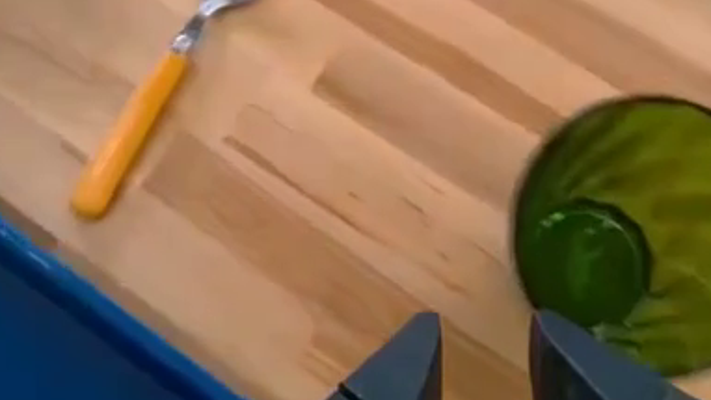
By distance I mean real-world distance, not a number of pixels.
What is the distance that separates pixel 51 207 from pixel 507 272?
23.8 cm

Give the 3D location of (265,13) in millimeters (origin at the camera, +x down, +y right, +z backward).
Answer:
(-100, -47, -339)

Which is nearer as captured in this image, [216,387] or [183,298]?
[216,387]

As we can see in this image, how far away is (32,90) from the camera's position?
0.351 m

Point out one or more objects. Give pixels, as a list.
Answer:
- dark green cup (657, 240)

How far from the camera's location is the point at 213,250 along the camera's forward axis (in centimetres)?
31.7

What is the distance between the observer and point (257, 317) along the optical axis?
306 mm

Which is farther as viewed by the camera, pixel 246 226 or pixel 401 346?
pixel 246 226

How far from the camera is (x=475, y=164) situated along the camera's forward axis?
0.304 metres

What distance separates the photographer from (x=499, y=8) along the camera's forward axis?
31.9 centimetres

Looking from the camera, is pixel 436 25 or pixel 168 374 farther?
pixel 436 25

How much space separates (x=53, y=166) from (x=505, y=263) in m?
0.242

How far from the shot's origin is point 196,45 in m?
0.341

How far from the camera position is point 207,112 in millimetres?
333

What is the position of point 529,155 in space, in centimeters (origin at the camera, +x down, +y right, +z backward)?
(-2.3, 8.9, -30.0)

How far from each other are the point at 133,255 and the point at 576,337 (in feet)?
0.906

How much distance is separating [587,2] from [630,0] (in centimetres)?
2.3

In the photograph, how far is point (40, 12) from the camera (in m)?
0.360
